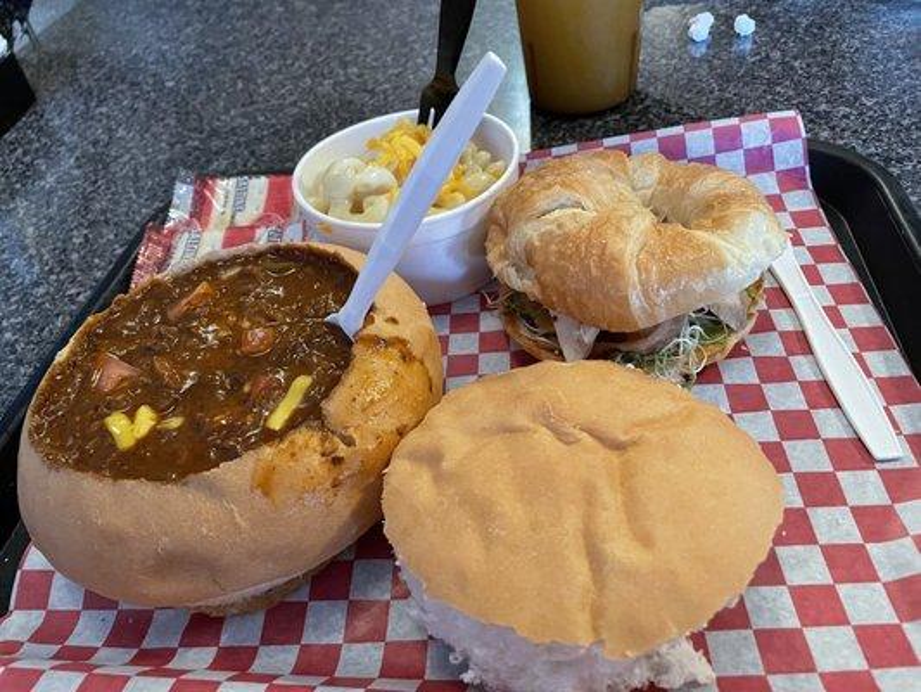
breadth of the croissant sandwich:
11.1 centimetres
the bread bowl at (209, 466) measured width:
15.8 centimetres
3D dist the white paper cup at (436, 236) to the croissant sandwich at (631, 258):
9.6 centimetres
